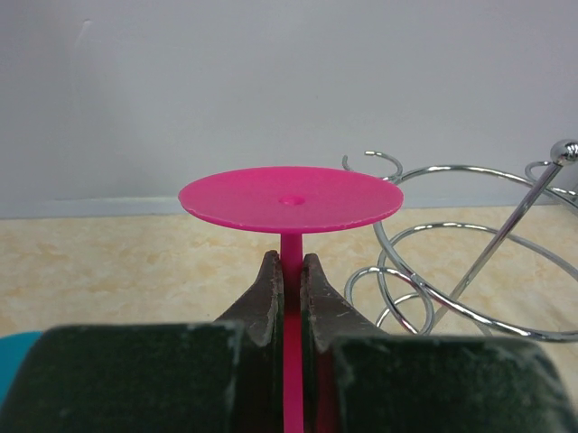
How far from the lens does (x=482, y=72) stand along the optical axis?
54.3cm

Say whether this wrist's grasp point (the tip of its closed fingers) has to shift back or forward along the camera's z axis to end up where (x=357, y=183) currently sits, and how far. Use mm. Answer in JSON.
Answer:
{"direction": "back", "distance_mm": 20}

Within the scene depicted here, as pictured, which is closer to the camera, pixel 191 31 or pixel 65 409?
pixel 65 409

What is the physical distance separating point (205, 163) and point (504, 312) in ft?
1.603

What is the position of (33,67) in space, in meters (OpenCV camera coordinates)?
(-0.304, -0.175, 0.408)

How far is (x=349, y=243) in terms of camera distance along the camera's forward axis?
559 millimetres

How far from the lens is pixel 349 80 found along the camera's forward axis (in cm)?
50.5

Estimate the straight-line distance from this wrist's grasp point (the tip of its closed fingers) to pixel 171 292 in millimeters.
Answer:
331

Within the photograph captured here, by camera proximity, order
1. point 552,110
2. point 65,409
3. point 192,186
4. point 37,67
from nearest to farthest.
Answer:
point 65,409, point 192,186, point 37,67, point 552,110

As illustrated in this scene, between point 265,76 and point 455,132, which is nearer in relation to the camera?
point 265,76

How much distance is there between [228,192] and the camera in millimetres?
122

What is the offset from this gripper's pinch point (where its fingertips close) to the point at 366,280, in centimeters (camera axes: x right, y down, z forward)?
(10.3, 7.1, 35.4)

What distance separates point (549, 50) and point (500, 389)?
696 millimetres

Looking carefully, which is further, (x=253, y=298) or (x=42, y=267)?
(x=42, y=267)

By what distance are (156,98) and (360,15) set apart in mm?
287

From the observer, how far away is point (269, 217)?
0.333 ft

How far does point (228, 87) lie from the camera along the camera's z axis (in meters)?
0.475

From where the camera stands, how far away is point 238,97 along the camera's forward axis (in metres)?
0.487

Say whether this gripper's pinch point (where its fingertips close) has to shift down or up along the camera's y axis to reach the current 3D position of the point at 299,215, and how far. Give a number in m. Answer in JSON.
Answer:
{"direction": "up", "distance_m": 0.020}

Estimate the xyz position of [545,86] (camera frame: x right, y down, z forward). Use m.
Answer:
(0.424, -0.220, 0.586)

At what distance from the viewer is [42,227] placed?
0.480m

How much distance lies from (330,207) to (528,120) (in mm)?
684

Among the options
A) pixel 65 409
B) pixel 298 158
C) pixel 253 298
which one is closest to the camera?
pixel 65 409

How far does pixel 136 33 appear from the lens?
410 millimetres

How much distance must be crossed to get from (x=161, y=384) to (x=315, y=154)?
558 millimetres

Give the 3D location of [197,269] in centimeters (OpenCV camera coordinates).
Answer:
(-12.8, 6.9, 46.8)

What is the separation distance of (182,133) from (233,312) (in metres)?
0.463
